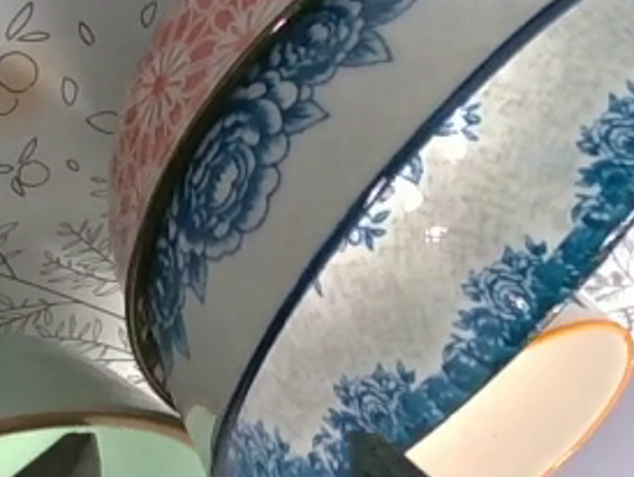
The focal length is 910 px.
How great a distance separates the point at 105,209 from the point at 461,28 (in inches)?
4.45

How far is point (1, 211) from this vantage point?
18.4cm

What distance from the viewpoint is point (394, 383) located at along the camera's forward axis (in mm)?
199

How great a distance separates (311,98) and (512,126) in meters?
0.095

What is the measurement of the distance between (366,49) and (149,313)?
5.3 cm

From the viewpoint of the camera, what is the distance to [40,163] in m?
0.182

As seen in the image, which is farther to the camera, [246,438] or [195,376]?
[246,438]

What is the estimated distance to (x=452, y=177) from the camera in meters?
0.204

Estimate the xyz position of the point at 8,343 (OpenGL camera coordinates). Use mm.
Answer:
(-57, -19, -162)

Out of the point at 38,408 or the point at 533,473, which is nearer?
the point at 38,408

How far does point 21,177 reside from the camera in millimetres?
182

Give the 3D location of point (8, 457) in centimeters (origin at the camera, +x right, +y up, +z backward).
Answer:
(-7.0, -5.0, -19.8)

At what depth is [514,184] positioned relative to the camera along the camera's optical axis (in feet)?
0.663

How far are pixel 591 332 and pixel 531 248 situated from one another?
7.8cm

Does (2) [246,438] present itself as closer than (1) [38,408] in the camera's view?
No

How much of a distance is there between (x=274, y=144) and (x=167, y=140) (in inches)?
0.81

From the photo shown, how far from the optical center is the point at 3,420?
5.20 inches

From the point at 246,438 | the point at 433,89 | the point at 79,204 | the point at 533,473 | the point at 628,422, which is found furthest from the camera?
the point at 628,422

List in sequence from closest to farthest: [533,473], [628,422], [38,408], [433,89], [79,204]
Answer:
[433,89], [38,408], [79,204], [533,473], [628,422]

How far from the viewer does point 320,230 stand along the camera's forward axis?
105 mm

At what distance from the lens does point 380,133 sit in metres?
0.105

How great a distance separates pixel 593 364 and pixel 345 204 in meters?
0.214

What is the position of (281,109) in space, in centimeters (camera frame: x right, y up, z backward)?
(-0.5, 1.6, -11.4)
